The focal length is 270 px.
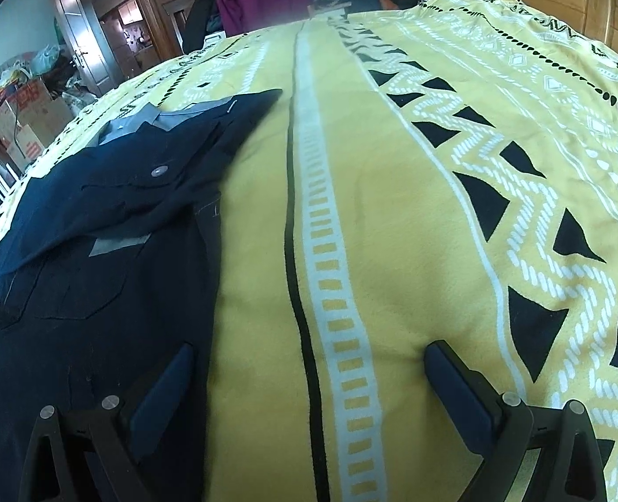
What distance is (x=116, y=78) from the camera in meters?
1.606

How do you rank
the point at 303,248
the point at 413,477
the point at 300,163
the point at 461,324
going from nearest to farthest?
1. the point at 413,477
2. the point at 461,324
3. the point at 303,248
4. the point at 300,163

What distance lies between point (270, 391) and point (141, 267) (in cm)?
10.5

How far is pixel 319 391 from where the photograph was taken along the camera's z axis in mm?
86

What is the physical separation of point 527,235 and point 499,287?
0.039 metres

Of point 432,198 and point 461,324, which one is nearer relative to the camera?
point 461,324

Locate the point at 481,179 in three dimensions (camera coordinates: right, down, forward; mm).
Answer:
(97, -42, 130)

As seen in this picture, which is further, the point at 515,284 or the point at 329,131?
the point at 329,131

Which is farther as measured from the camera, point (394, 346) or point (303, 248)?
point (303, 248)

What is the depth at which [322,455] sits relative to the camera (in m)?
0.072

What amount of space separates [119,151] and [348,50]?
13.71 inches

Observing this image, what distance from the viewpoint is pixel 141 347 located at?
106mm

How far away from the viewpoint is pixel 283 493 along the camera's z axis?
0.066 meters

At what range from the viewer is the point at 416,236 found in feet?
0.375

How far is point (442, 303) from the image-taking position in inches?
3.69

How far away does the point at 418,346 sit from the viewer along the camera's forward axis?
0.290 ft

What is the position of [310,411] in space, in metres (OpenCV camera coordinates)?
(0.000, 0.055, 0.082)

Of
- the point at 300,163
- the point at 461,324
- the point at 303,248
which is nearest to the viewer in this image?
the point at 461,324

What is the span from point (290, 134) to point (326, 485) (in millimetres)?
213

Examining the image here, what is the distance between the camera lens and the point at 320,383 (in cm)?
8.7

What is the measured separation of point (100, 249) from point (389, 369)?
0.200 m

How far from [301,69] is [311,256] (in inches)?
12.37

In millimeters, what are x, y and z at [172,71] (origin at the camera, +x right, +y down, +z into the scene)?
(-384, -514, 581)
